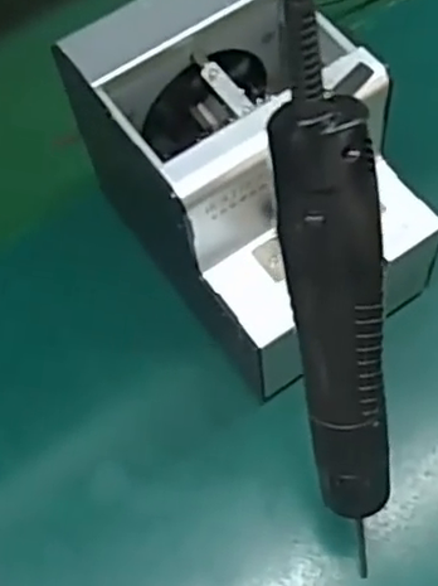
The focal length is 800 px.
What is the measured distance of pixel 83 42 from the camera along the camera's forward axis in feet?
1.356

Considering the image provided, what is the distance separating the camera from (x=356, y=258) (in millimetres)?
299

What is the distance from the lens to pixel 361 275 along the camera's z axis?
304mm

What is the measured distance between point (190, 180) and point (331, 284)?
10.0 centimetres

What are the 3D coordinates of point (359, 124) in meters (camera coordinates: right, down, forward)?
(0.049, -0.059, 0.277)

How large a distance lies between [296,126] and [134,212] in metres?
0.252

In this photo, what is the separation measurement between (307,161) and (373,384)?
10.8 cm

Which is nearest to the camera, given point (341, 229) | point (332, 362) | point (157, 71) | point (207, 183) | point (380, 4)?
point (341, 229)

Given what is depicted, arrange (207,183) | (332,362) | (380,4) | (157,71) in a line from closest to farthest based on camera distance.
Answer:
(332,362)
(207,183)
(157,71)
(380,4)

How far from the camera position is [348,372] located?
1.065ft

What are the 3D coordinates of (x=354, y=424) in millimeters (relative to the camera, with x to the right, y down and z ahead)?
(58, 56, 338)

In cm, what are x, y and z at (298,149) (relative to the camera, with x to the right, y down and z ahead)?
(2.8, -5.0, 27.6)

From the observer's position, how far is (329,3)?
597 millimetres

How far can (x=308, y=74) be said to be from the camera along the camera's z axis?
25.9cm

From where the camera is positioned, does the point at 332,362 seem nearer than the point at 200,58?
Yes

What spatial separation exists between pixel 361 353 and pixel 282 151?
0.092 m

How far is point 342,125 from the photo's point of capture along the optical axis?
0.892 ft

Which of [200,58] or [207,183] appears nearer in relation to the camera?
[207,183]

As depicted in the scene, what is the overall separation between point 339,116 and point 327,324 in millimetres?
86

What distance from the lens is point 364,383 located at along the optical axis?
0.330 meters

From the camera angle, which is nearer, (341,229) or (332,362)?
(341,229)

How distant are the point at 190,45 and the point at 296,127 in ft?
0.546

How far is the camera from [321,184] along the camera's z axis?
0.919 feet
